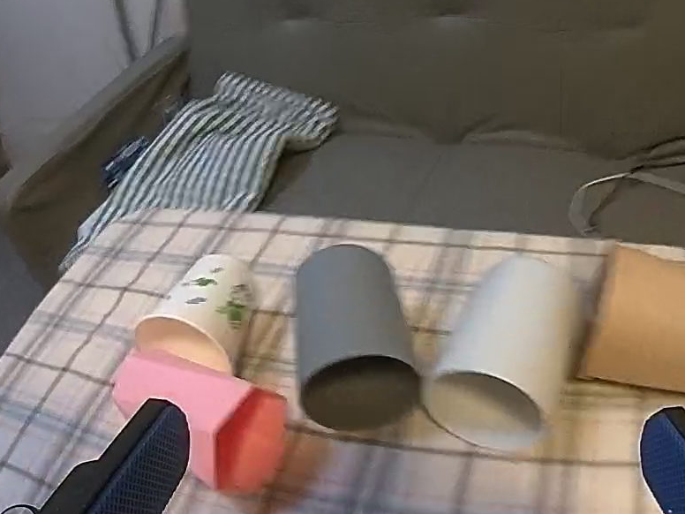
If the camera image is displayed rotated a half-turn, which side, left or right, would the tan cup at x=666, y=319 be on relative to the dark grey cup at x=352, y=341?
left
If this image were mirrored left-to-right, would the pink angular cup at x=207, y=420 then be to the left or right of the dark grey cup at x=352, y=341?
right
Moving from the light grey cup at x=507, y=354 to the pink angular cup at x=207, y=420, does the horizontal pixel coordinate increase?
no
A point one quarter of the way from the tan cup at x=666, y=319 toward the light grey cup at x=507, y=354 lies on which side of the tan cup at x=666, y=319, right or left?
left
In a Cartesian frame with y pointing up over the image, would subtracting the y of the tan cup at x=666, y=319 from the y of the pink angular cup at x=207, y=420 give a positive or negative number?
negative
